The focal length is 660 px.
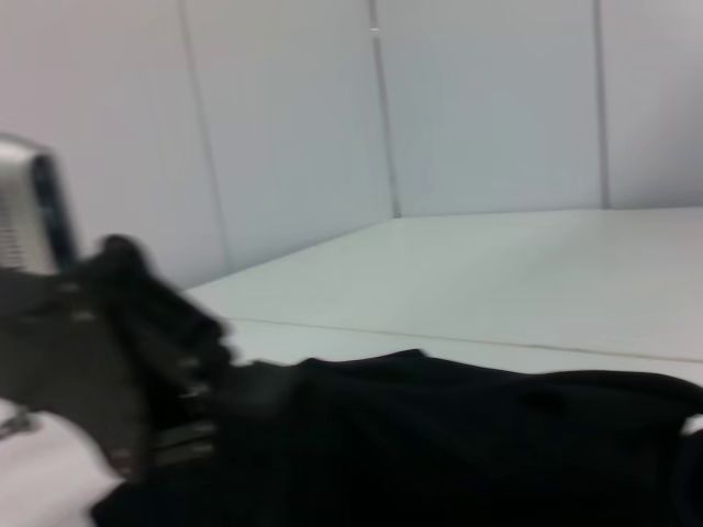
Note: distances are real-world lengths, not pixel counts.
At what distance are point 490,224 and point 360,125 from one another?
1.065 ft

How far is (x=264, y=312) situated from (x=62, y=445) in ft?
1.041

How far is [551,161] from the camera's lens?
1088 mm

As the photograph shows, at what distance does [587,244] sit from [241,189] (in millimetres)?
532

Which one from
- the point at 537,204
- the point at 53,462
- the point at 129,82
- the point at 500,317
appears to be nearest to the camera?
the point at 53,462

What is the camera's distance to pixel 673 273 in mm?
656

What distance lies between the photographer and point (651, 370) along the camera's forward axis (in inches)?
17.37

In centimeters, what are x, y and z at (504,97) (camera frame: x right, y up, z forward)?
(24.2, 27.9, 110.8)

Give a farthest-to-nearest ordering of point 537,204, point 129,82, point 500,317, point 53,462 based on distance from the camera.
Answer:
1. point 537,204
2. point 129,82
3. point 500,317
4. point 53,462

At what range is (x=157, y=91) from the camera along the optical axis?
0.946 metres

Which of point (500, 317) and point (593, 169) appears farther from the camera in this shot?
point (593, 169)

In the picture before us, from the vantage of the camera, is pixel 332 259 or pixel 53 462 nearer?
pixel 53 462

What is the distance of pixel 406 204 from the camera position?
130.3cm

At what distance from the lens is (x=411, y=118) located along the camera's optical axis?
4.063 feet

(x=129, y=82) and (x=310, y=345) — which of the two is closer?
(x=310, y=345)

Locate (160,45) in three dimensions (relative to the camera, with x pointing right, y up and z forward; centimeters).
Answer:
(-27.8, 30.9, 94.4)

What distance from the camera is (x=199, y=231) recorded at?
1.014m

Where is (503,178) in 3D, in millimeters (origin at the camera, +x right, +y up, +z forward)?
(251, 150, 1152)

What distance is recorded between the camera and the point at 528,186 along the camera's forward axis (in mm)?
1125

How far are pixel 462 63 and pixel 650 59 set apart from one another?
0.306 metres

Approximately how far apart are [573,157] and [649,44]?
0.639 feet

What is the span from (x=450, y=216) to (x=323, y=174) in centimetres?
25.2

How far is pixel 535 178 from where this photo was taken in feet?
3.655
